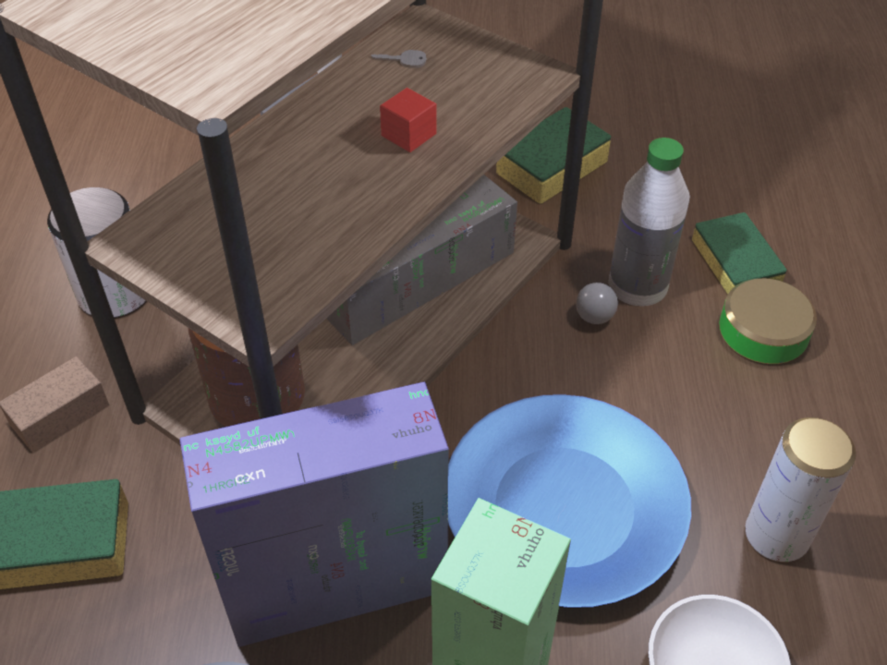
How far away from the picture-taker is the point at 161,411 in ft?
3.10

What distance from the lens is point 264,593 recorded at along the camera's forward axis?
2.508ft

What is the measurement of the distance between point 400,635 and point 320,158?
0.39 meters

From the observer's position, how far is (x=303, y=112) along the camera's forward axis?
0.90 metres

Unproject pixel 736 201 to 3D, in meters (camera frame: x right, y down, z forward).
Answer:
(0.317, -0.141, 1.145)

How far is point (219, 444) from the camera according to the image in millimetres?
694

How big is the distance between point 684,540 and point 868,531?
0.16 metres

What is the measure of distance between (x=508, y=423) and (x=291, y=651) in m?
0.27

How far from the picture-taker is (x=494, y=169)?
117.9 centimetres

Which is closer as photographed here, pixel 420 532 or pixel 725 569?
pixel 420 532

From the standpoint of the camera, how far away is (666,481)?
893 mm

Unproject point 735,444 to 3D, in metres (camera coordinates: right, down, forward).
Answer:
(0.259, 0.099, 0.938)

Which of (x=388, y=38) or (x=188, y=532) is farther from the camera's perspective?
(x=388, y=38)

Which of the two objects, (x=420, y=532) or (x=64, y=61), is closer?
(x=64, y=61)

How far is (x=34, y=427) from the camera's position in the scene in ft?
3.00

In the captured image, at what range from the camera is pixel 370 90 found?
0.92m

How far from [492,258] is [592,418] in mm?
210
